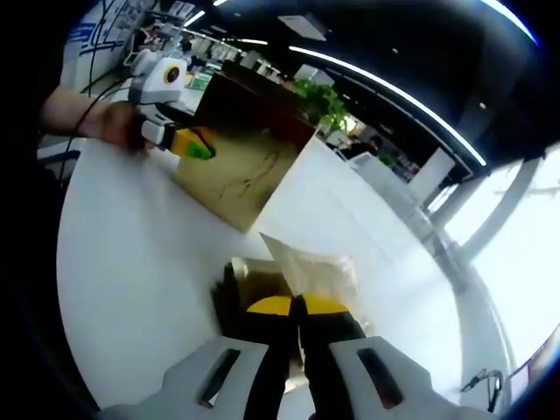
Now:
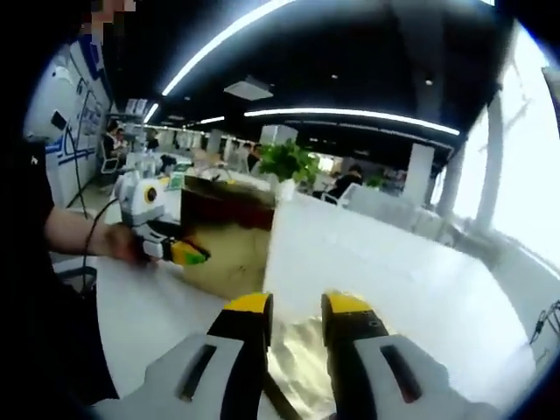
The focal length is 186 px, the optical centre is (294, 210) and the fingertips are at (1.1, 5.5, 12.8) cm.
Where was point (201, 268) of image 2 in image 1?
[200, 167]
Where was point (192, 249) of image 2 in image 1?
[198, 140]
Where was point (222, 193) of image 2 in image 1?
[262, 87]
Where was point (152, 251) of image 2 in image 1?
[150, 134]
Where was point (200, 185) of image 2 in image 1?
[238, 74]
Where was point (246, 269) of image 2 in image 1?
[250, 186]
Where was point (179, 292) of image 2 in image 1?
[165, 190]
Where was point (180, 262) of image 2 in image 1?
[179, 151]
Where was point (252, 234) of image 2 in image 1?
[277, 147]
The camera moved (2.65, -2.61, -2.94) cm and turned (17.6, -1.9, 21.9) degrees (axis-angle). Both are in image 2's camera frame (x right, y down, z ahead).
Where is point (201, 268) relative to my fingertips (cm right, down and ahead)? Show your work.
Same point in image 1: (200, 167)
Lens distortion: too large to triangulate
Estimated depth: about 23.0 cm
Right of the camera: about -13.1 cm
Down from the camera: about 8.2 cm
Offset = (right, down, depth) - fingertips = (-13.1, 8.2, 23.0) - (1.1, 5.5, 12.8) = (-14.2, 2.7, 10.2) cm
Between the fingers? no
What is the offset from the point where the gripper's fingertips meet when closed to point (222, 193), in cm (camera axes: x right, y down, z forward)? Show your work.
Same point in image 1: (262, 87)
Lens distortion: too large to triangulate
Estimated depth: about 20.8 cm
Right of the camera: about -8.5 cm
Down from the camera: about -2.0 cm
Offset = (right, down, depth) - fingertips = (-8.5, -2.0, 20.8) - (1.1, 5.5, 12.8) = (-9.6, -7.5, 8.0) cm
Between the fingers? no
